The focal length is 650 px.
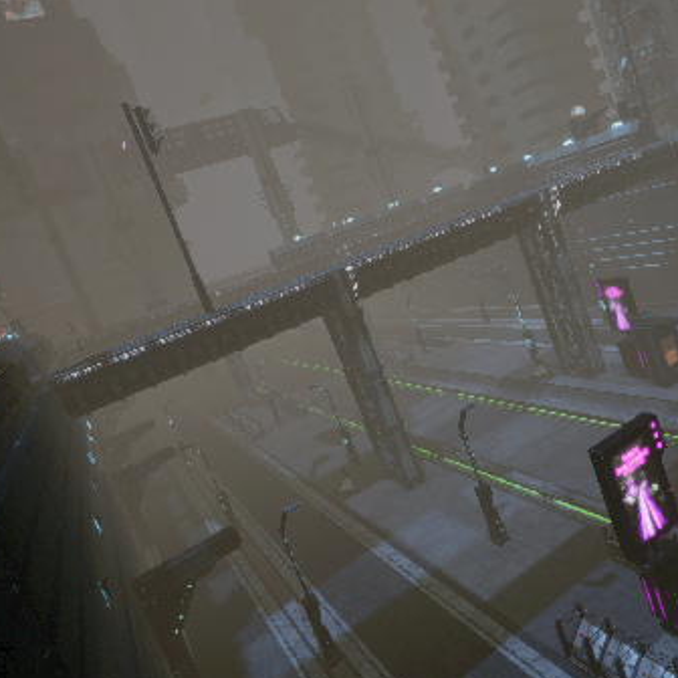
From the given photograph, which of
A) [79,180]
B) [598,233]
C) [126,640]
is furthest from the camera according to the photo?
[79,180]

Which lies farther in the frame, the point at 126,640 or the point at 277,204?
the point at 277,204

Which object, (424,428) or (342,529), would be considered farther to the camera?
(424,428)

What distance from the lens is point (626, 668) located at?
1677cm

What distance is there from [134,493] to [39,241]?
54.4 meters

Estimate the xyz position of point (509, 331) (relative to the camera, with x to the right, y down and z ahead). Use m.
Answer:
(15.66, -0.70, 56.83)

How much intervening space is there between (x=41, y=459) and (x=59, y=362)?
27873mm

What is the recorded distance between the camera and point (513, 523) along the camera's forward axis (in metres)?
26.7

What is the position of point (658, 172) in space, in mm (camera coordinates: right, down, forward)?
(21536, -11203, 39617)

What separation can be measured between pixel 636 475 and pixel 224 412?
51.8 meters

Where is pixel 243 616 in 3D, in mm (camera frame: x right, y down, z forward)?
(-3644, 11481, 29339)

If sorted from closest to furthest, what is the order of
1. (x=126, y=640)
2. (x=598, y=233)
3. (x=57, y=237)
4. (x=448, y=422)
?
(x=126, y=640) → (x=448, y=422) → (x=598, y=233) → (x=57, y=237)

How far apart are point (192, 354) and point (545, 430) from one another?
65.5ft

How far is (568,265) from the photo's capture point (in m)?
37.0

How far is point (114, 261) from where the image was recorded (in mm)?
84310

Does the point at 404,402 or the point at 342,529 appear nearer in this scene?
the point at 342,529

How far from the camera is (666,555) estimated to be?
56.7ft

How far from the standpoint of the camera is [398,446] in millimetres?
33545

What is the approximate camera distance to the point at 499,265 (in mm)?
63856

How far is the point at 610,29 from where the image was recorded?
57.1 meters

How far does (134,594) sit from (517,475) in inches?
678

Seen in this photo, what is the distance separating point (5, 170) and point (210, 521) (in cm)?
4148

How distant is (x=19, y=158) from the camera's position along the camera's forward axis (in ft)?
209
